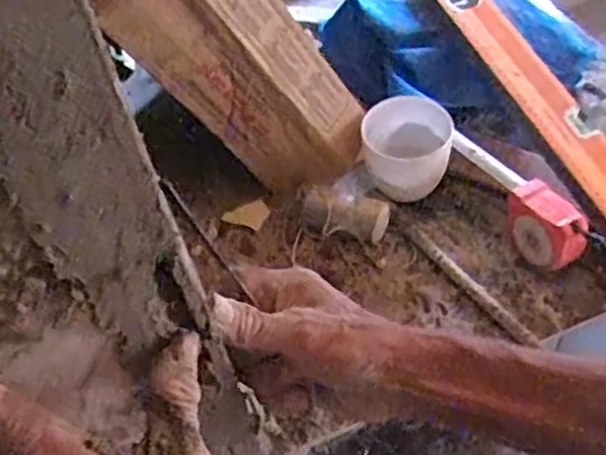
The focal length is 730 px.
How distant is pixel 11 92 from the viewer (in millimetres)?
225

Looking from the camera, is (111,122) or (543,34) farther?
(543,34)

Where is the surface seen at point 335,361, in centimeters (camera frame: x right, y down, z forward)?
(1.8, 7.2, 39.0)

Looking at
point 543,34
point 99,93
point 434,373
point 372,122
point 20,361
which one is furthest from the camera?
point 543,34

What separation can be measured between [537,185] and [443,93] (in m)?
0.193

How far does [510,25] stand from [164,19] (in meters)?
0.431

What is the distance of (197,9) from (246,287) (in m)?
0.310

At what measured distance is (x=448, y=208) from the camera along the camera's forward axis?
0.813m

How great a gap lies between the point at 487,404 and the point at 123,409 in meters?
0.194

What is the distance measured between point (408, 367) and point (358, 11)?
0.606 metres

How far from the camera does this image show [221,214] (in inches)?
31.95

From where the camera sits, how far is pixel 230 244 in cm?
82.0

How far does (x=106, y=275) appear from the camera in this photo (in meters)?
0.293

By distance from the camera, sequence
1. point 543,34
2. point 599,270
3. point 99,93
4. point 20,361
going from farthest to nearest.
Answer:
point 543,34
point 599,270
point 20,361
point 99,93

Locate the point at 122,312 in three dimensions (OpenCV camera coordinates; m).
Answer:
(-0.077, 0.037, 0.314)

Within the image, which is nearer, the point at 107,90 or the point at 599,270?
the point at 107,90

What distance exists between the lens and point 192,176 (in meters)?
0.797

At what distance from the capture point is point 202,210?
0.810 m

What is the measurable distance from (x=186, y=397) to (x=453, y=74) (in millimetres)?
626

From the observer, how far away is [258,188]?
2.648ft

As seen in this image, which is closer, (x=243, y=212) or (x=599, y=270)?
(x=599, y=270)

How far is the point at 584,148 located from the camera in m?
0.740

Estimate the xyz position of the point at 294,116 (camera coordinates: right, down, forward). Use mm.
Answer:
(-8, -111, 734)
